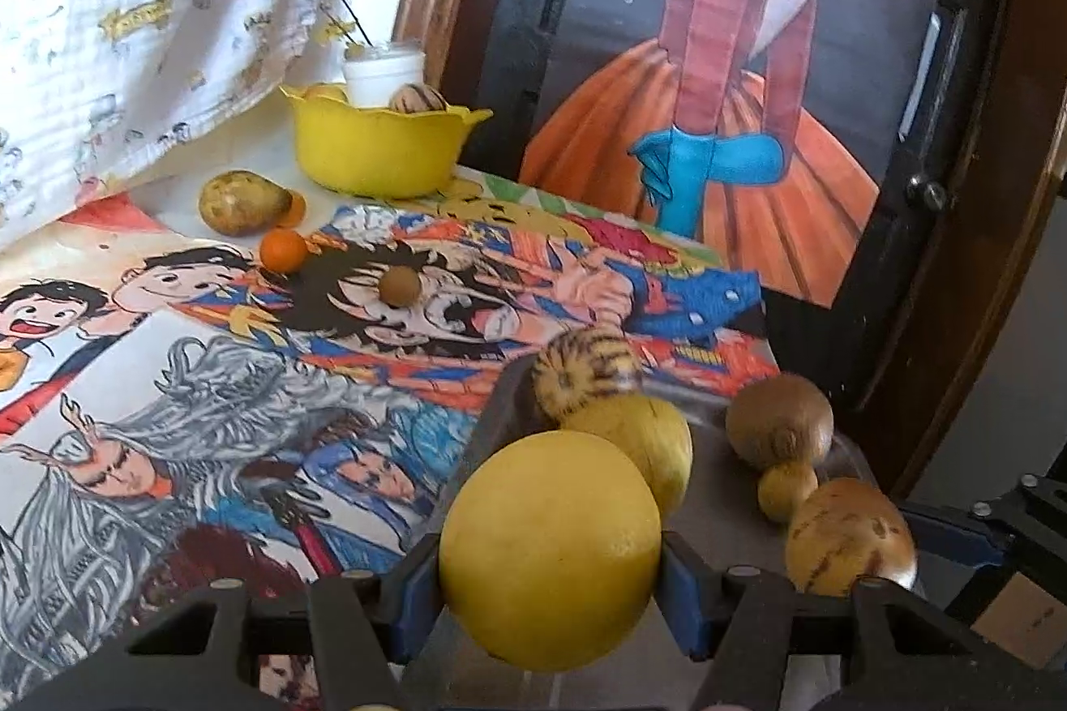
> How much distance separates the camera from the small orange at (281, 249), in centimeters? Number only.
35.7
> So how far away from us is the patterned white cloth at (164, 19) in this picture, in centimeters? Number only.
28.2
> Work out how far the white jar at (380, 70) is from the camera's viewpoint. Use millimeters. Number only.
486
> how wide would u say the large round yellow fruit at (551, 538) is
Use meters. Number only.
0.051
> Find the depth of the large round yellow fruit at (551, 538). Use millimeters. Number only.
117
